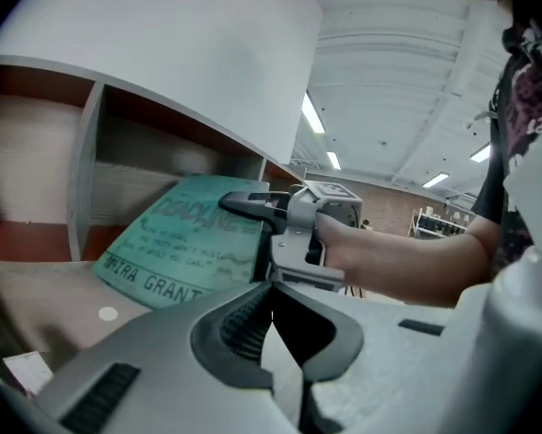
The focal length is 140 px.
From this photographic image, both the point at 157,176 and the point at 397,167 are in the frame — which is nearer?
the point at 157,176

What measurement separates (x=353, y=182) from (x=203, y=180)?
16.567ft

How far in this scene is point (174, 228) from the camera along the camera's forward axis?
14.9 cm

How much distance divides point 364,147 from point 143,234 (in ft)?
12.559

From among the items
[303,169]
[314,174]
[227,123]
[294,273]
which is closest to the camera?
[294,273]

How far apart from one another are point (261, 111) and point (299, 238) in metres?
0.469

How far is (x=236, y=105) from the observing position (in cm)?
32.9

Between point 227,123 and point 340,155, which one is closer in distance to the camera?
point 227,123

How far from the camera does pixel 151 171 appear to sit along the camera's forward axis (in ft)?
0.756

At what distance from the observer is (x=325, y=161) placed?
14.120 ft

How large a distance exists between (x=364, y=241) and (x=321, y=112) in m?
2.828

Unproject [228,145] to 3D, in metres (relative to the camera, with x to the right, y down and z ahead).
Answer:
(-0.090, -0.151, 0.271)

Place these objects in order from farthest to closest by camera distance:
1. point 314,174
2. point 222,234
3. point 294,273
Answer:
point 314,174, point 222,234, point 294,273

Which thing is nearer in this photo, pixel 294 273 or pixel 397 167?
pixel 294 273

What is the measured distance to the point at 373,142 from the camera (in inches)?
94.75

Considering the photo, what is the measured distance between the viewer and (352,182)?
4.283 meters

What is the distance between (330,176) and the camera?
468.1 centimetres

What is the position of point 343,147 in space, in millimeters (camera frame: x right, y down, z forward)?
(1828, -1732, 3158)

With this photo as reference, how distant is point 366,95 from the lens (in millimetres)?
1367

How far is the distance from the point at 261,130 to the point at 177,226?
0.426 metres

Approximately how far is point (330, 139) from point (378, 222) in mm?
2960

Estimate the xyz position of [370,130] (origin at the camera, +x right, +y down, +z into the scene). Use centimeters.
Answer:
(185.3, -159.9, 207.4)

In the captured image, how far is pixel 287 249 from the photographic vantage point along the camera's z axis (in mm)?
124
